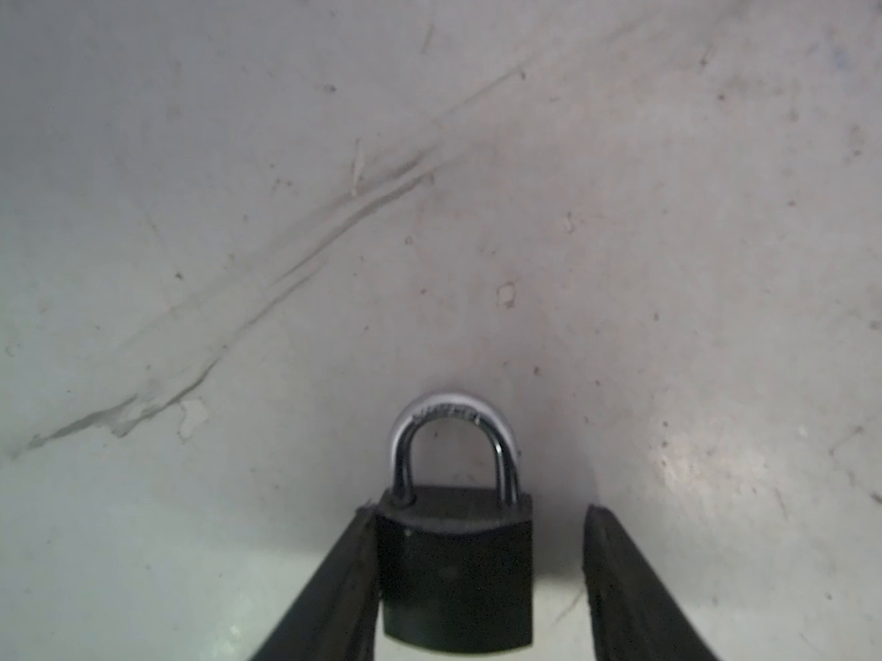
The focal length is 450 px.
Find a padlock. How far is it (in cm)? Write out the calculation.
Location: (454, 534)
Endpoints: (376, 524), (532, 522)
Apparent size = √((532 − 376)² + (524 − 522)²) = 156 px
True size ≈ 3.0 cm
Depth = focal length × true size ÷ apparent size = 450 × 3.0 ÷ 156 = 8.7 cm
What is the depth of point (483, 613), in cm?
8.5
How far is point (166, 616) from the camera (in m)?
0.112
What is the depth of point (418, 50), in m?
0.083
